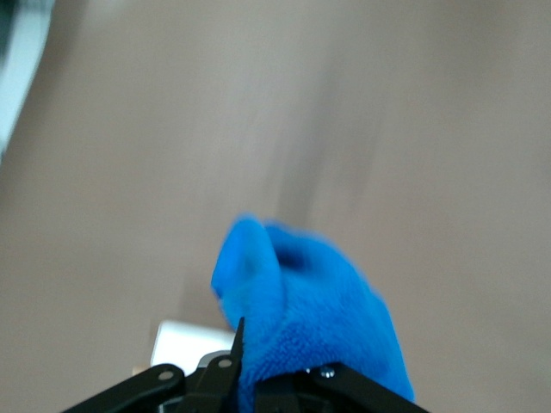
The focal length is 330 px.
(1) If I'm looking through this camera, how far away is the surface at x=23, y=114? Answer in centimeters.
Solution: ~47.8 centimeters
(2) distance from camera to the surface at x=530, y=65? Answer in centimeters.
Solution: ~56.1 centimeters
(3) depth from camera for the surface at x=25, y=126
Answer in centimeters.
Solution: ~47.6 centimeters
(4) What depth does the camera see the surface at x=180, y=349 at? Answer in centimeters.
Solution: ~46.3 centimeters
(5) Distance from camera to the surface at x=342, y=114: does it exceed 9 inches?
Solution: Yes
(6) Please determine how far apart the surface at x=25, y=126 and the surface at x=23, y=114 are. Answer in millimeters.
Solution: ~18 millimeters
